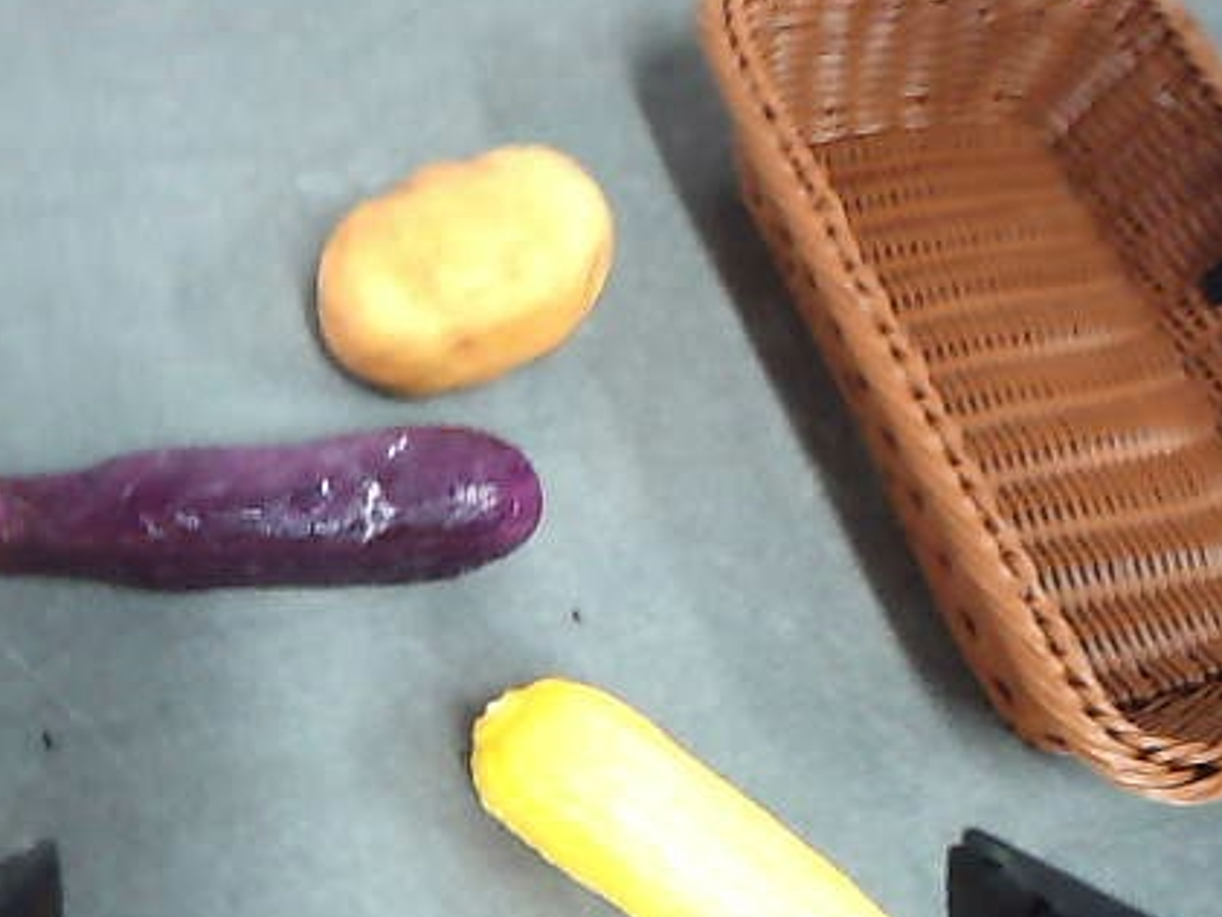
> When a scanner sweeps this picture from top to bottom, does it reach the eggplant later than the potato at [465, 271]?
yes
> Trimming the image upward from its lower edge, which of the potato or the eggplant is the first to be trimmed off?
the eggplant
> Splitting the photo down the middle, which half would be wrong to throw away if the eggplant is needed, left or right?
left
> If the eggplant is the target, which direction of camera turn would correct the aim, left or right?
left
